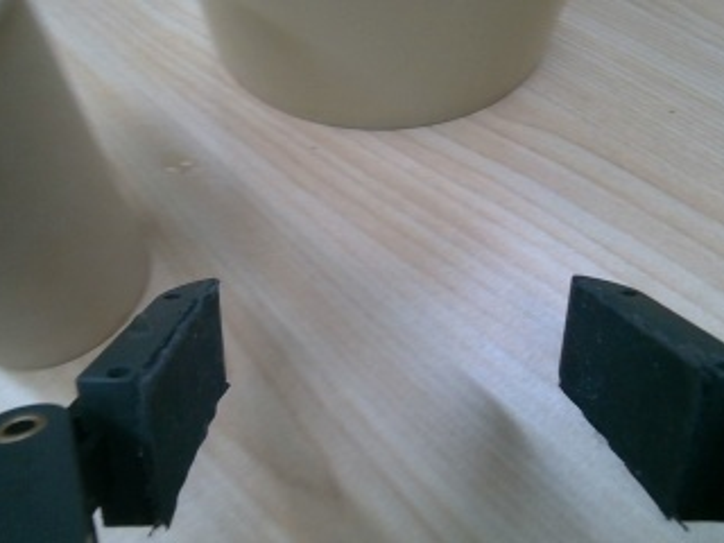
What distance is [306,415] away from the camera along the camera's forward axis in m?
0.120

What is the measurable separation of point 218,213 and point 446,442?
0.092m

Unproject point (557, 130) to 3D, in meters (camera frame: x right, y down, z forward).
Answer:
(0.066, -0.047, 0.166)

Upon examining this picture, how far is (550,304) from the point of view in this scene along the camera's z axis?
5.29 inches

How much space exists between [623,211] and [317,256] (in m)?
0.093

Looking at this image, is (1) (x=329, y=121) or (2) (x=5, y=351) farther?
(1) (x=329, y=121)

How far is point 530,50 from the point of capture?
16.3 centimetres

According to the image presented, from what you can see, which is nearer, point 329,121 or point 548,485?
point 548,485

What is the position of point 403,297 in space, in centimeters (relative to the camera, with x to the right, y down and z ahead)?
(1.1, 0.7, 13.5)

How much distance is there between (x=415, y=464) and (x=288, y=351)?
1.64 inches

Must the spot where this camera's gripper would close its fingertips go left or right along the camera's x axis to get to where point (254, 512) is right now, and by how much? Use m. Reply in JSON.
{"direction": "left", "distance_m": 0.030}

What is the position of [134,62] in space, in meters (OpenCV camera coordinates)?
(-0.086, -0.080, 0.184)

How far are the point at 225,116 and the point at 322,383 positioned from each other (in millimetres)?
101

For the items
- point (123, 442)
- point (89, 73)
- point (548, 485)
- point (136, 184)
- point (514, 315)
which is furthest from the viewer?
point (89, 73)

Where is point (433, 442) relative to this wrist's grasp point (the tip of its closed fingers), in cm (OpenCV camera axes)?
(1.1, 3.4, 0.4)

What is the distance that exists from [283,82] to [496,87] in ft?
0.231

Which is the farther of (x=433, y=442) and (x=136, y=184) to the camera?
(x=136, y=184)

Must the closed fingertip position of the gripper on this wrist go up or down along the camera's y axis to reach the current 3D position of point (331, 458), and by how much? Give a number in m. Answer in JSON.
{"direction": "down", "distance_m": 0.037}

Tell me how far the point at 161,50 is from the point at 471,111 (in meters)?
0.120

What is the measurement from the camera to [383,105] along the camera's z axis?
157mm

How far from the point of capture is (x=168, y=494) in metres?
0.062

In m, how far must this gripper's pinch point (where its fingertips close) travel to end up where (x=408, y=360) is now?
0.022

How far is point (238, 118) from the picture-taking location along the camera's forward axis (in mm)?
169

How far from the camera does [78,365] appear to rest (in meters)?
0.124

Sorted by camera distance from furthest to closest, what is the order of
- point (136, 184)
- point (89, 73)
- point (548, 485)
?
point (89, 73), point (136, 184), point (548, 485)

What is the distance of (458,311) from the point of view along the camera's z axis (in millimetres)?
133

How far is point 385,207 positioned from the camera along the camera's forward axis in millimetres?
151
